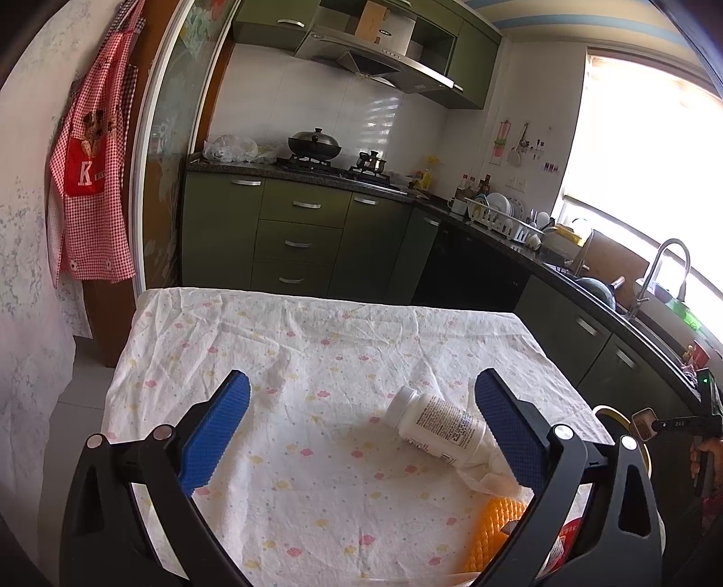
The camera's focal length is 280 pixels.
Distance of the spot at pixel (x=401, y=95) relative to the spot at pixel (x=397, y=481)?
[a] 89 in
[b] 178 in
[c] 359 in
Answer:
a
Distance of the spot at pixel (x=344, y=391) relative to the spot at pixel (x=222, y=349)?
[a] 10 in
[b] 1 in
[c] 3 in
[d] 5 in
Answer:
d
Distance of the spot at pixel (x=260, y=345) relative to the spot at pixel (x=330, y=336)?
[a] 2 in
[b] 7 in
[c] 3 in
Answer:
c
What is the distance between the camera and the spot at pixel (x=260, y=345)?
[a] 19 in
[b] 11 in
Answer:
b
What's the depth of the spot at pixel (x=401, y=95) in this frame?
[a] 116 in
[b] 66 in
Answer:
b
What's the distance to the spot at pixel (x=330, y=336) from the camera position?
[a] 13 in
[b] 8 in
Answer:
a
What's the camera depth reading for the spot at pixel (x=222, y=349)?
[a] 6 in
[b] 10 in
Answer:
b
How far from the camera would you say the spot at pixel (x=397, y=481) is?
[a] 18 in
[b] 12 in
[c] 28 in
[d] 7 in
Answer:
d
